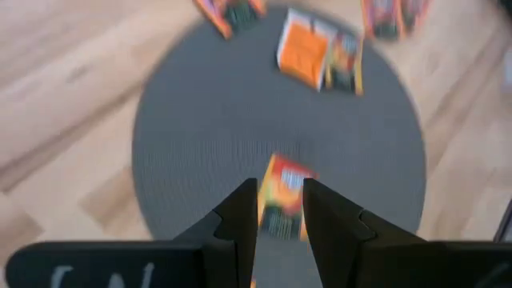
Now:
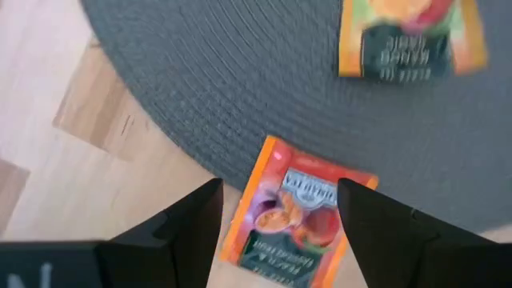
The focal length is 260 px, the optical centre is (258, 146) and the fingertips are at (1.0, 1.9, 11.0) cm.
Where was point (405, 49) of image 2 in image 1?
[281, 223]
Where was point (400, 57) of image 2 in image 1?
[279, 225]
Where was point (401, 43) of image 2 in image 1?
[280, 219]
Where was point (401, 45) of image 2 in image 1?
[280, 220]
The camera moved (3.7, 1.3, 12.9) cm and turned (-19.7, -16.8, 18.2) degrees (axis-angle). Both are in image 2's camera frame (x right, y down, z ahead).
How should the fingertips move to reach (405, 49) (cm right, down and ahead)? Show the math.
In image 1: (281, 223)
Lens distortion: small
Without the rotation = (281, 223) rotated by (19.7, 16.8, -18.2) degrees = (370, 111)
Disparity in y = 111 − 49 = 62 px
Pixels from centre = 111 − 146 = -35 px
Depth = (focal length × move down − pixels from centre × move ahead) / disparity = (260 × 1.3 − (-35) × 12.9) / 62 = (338 − (-451.5)) / 62 = 789.5 / 62 = 12.7 cm
Right of the camera = (x − centre x) × depth / focal length = (405 − 258) × 12.7 / 260 = 7.2 cm
Down from the camera = (y − centre y) × depth / focal length = (49 − 146) × 12.7 / 260 = -4.7 cm
From the fingertips = (right, down, depth) − fingertips = (7.2, -4.7, 12.7) − (1.0, 1.9, 11.0) = (6.2, -6.6, 1.7) cm
Would closing now pinch that exact spot? no
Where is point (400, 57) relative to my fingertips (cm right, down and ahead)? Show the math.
In image 1: (279, 225)
Lens distortion: small
Without the rotation = (279, 225) rotated by (19.7, 16.8, -18.2) degrees = (368, 113)
Disparity in y = 113 − 57 = 56 px
Pixels from centre = 113 − 146 = -33 px
Depth = (focal length × move down − pixels from centre × move ahead) / disparity = (260 × 1.3 − (-33) × 12.9) / 56 = (338 − (-425.7)) / 56 = 763.7 / 56 = 13.6 cm
Right of the camera = (x − centre x) × depth / focal length = (400 − 258) × 13.6 / 260 = 7.4 cm
Down from the camera = (y − centre y) × depth / focal length = (57 − 146) × 13.6 / 260 = -4.7 cm
From the fingertips = (right, down, depth) − fingertips = (7.4, -4.7, 13.6) − (1.0, 1.9, 11.0) = (6.4, -6.6, 2.6) cm
Would closing now pinch that exact spot? no
